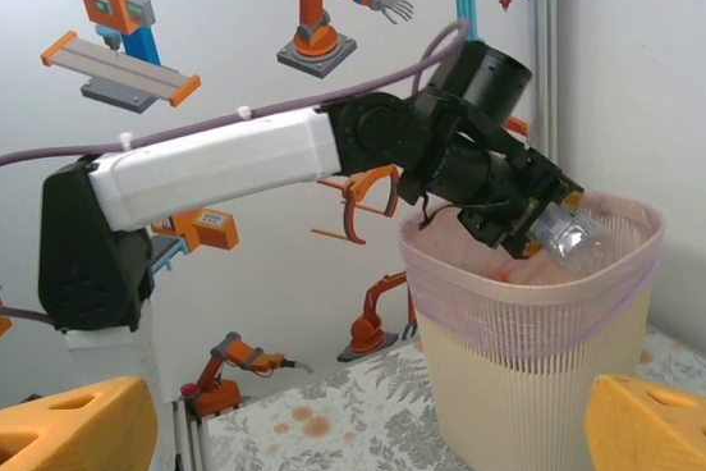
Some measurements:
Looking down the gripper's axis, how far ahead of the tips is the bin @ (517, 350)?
301 mm.
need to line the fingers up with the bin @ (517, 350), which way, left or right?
Right.
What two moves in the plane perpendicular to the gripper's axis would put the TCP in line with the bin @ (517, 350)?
Right by 141 mm, down by 249 mm.
